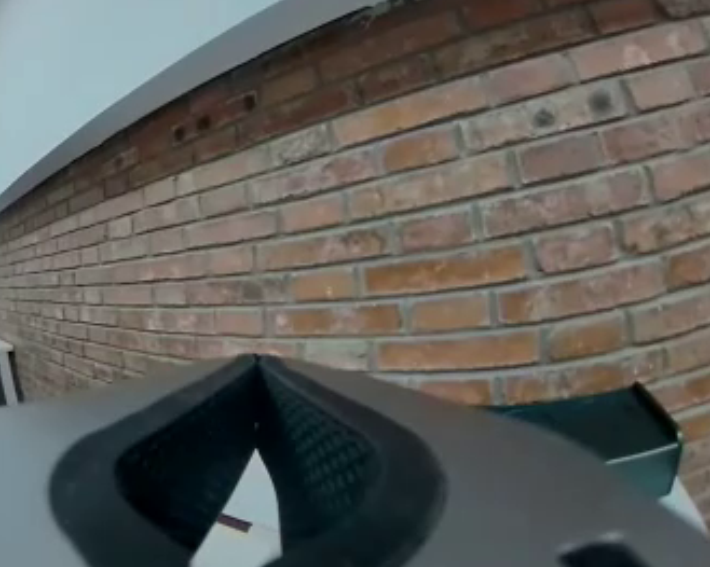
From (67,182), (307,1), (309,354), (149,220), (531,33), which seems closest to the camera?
(307,1)

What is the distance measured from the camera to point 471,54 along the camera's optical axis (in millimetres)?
408

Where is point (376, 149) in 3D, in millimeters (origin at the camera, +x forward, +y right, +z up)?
(476, 40, 199)

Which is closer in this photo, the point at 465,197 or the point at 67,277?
the point at 465,197

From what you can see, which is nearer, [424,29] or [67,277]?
[424,29]

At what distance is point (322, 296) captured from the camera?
1.782 ft

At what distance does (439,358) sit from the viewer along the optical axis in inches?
19.92

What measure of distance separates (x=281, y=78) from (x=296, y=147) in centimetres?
13.6

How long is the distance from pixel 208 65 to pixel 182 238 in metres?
0.361

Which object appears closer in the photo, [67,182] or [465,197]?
[465,197]

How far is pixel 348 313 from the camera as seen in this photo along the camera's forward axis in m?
0.535

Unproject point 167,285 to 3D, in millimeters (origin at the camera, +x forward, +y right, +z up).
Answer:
(652, -409, -21)

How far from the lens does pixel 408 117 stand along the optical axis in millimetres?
453

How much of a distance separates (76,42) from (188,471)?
0.973m

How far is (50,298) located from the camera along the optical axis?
86.9 centimetres

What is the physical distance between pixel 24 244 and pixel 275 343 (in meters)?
1.271

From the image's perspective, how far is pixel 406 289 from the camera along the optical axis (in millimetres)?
501

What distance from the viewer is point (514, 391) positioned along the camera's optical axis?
48.2 centimetres

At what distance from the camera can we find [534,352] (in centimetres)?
46.6

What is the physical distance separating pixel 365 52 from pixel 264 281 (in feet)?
1.403

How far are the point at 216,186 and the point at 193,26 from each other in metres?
0.302

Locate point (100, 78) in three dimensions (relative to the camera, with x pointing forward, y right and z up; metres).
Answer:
(0.448, -0.519, 0.415)

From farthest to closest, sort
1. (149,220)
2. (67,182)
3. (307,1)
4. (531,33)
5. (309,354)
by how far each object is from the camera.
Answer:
(67,182) → (149,220) → (309,354) → (531,33) → (307,1)
